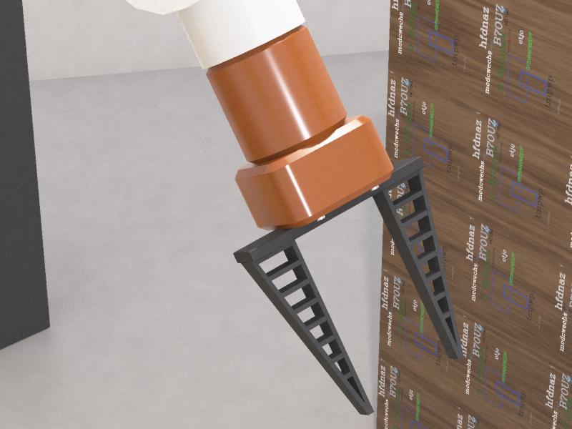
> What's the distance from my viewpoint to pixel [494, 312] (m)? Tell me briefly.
I'd estimate 2.30 m.
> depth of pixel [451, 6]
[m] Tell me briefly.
Roughly 2.16 m from the viewpoint.
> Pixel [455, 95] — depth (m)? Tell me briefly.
I'd estimate 2.21 m.
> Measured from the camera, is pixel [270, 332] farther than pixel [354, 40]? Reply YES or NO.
NO.
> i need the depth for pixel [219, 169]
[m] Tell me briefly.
About 3.43 m.
